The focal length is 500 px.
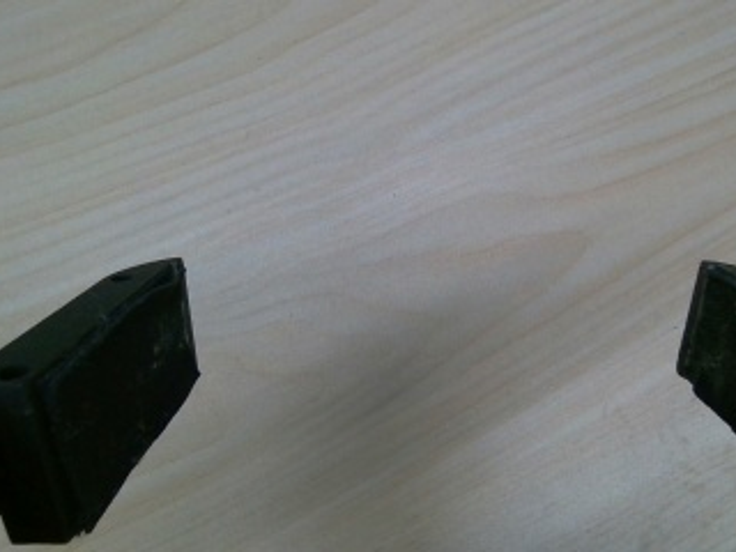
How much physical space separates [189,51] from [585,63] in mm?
141

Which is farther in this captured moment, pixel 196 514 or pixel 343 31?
pixel 343 31

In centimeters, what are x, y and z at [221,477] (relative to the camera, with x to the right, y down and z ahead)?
(-4.2, 5.8, 14.7)

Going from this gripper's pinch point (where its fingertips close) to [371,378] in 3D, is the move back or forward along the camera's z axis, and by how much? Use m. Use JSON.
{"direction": "forward", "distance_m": 0.041}

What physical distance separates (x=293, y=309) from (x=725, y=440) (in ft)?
0.45

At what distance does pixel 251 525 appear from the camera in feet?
0.47

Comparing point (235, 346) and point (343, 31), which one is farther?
point (343, 31)

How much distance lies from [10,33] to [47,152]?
1.96 inches

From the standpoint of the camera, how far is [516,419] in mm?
147

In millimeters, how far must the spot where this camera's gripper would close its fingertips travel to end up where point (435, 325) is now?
46

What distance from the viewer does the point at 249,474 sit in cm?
14.7

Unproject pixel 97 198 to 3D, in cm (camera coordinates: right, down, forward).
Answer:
(-8.8, -2.5, 16.9)

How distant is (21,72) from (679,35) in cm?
23.6

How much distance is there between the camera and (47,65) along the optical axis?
181mm

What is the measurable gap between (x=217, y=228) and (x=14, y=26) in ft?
0.35

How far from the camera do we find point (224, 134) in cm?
17.2

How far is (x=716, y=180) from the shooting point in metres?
0.16

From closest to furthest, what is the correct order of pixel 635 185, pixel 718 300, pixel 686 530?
1. pixel 718 300
2. pixel 686 530
3. pixel 635 185

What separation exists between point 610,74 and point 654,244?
64 millimetres

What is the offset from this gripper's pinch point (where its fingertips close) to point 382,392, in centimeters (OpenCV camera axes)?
(-1.3, 3.3, 4.0)

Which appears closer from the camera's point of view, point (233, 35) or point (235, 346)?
point (235, 346)

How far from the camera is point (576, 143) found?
0.17m

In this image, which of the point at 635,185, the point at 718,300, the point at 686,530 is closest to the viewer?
the point at 718,300

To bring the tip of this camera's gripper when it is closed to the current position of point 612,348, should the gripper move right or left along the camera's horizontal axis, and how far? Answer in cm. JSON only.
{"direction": "right", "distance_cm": 5.9}

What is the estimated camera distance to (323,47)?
17.9 centimetres

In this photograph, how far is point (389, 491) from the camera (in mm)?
144

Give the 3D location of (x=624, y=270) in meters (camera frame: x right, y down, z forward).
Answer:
(0.083, -0.002, 0.156)
